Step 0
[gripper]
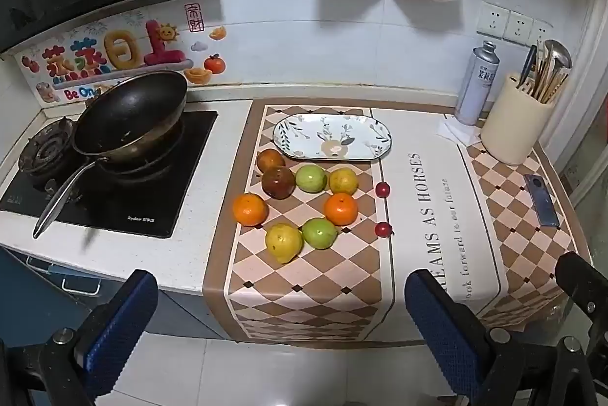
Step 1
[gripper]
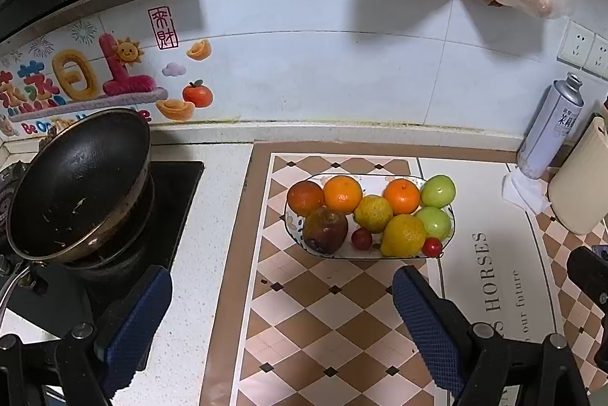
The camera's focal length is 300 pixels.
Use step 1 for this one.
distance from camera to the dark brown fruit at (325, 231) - 0.40 m
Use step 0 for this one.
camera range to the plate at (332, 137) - 0.70 m
